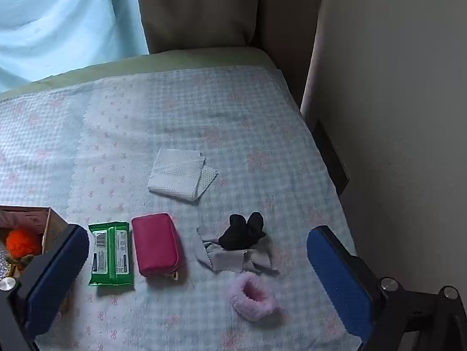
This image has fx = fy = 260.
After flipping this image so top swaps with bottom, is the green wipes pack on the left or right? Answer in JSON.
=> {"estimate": "left"}
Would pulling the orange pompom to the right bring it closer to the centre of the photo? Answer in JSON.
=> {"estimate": "yes"}
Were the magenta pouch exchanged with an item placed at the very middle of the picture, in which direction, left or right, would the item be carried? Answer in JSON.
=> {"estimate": "left"}
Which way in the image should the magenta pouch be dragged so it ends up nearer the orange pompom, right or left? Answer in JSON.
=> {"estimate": "left"}
